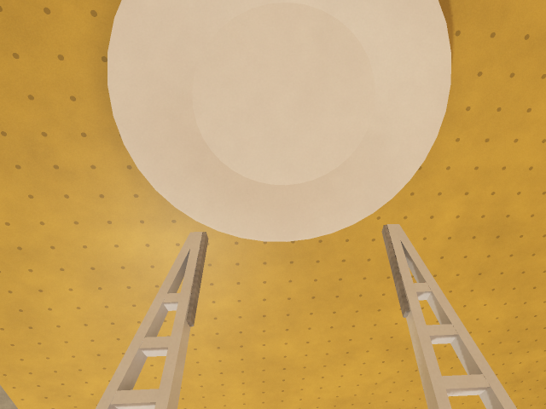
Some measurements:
Input: Which one is more in the foreground, the spot at [160, 104] or the spot at [385, 293]?
Output: spot at [160, 104]
Input: Could you tell me how far apart the plate at [279, 106] and the spot at [160, 104] really are? [m]
Output: 0.077
Input: What's the z-distance of the plate at [279, 106] from the camera? [m]
Output: 0.241
